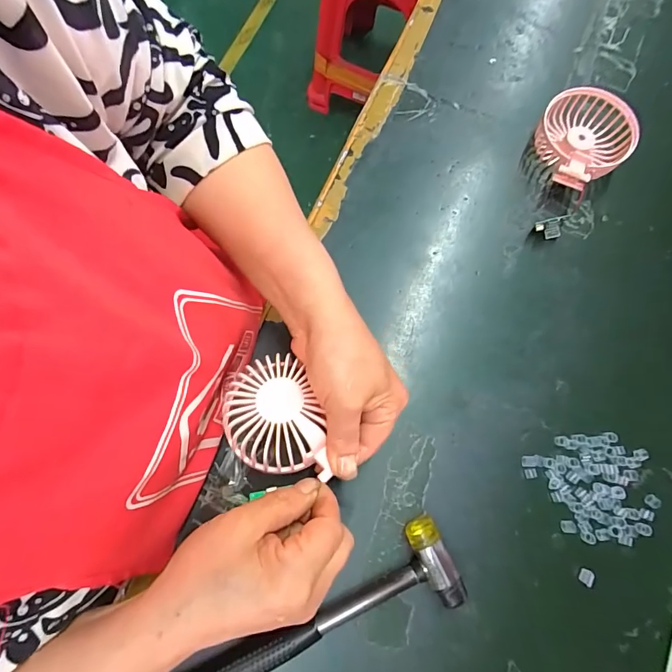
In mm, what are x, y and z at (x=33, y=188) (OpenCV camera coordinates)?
(-128, -62, 172)

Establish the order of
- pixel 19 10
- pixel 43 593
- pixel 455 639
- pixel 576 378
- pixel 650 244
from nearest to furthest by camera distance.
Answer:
pixel 19 10, pixel 43 593, pixel 455 639, pixel 576 378, pixel 650 244

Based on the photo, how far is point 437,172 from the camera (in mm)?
416

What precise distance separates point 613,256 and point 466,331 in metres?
0.163

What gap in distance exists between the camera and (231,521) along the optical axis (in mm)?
243

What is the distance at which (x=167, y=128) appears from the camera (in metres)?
0.277

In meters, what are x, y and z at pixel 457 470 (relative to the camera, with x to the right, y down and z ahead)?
(0.102, 0.114, 0.344)

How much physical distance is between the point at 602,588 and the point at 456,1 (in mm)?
618

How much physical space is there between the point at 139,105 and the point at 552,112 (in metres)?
0.395

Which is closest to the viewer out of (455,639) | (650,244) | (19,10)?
(19,10)

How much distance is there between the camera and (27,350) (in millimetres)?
159

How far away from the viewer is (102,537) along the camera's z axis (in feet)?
0.768

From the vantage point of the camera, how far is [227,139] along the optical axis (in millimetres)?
279

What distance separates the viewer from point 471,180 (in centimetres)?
41.4

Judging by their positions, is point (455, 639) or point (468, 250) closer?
point (455, 639)

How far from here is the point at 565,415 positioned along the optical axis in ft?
1.156

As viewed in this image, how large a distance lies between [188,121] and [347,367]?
0.197 metres

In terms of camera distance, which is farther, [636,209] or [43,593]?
[636,209]

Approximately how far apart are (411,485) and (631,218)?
339mm

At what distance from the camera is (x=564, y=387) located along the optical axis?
14.15 inches

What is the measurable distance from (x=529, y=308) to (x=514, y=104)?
22.9 cm

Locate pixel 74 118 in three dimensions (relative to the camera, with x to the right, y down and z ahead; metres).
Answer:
(-0.130, -0.108, 0.202)

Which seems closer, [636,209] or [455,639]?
[455,639]
